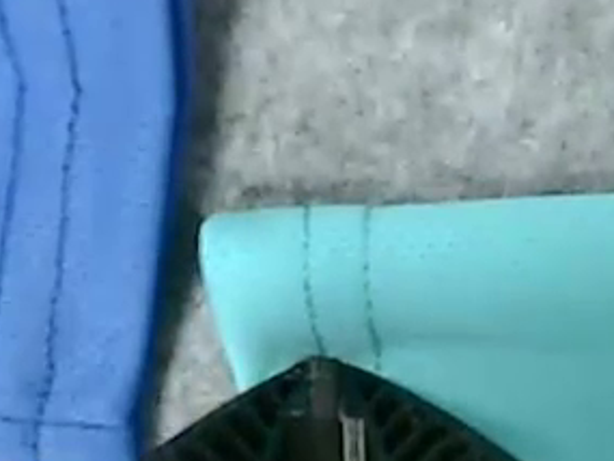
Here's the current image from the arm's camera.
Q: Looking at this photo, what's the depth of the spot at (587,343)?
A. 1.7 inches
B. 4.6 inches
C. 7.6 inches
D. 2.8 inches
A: B. 4.6 inches
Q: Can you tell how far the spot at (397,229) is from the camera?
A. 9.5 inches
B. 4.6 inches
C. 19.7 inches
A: B. 4.6 inches
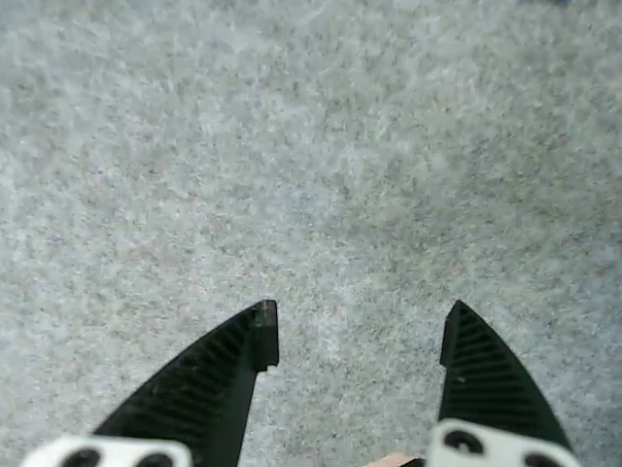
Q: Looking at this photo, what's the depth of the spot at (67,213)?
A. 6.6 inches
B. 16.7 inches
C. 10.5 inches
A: A. 6.6 inches
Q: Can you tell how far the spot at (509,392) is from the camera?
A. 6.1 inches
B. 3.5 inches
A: B. 3.5 inches
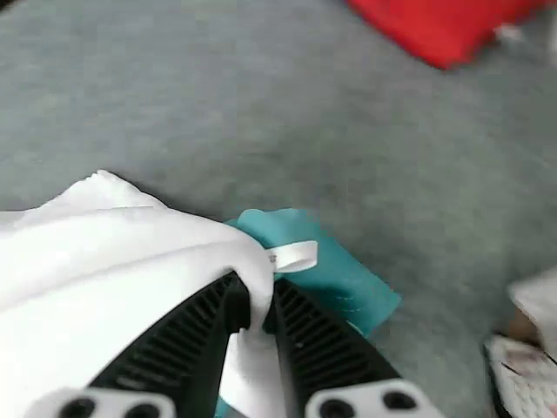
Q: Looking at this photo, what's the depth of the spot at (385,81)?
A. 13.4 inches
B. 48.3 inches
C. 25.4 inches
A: A. 13.4 inches
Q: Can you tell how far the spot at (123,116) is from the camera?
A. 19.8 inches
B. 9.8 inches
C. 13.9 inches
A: C. 13.9 inches
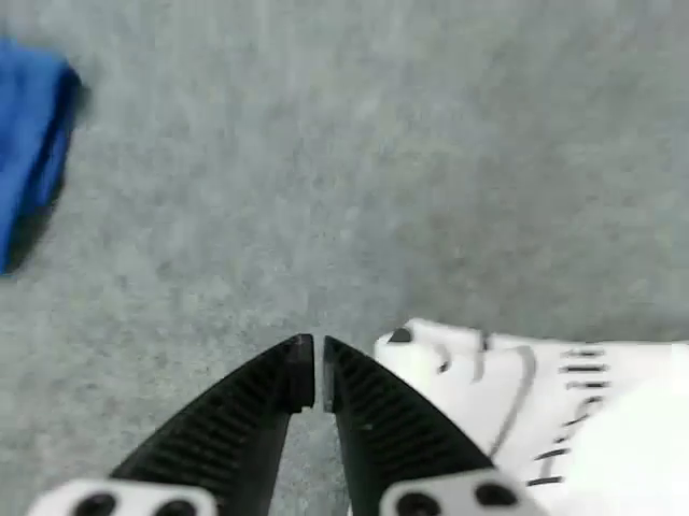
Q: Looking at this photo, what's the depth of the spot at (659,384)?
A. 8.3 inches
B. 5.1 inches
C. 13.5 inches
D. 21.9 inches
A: A. 8.3 inches
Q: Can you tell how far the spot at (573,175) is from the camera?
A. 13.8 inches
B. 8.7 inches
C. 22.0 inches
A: B. 8.7 inches
